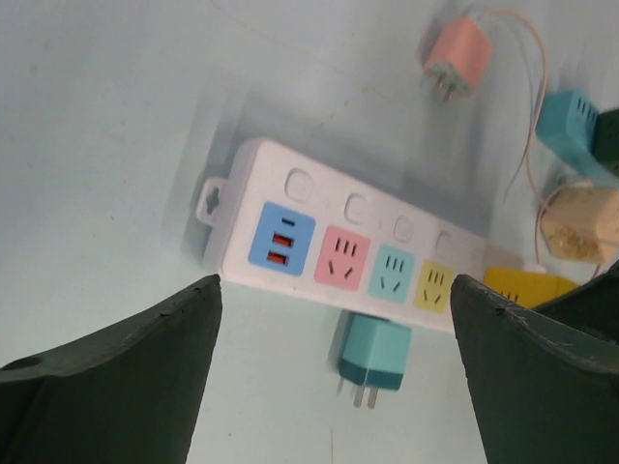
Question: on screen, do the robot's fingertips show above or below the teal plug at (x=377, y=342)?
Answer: above

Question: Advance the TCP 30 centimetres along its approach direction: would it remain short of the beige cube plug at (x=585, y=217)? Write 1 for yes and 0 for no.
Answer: 0

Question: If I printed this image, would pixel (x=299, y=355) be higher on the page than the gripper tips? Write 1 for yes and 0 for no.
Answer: 0

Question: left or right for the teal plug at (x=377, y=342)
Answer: right

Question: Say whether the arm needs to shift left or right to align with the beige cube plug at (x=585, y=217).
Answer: right

